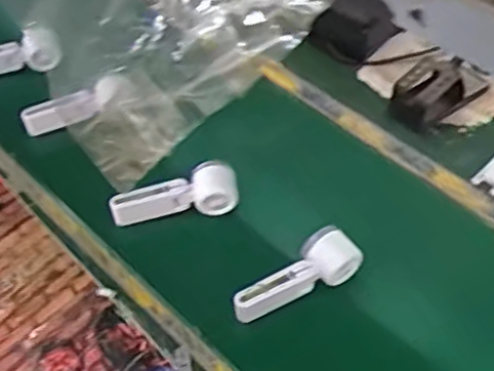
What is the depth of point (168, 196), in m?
0.898
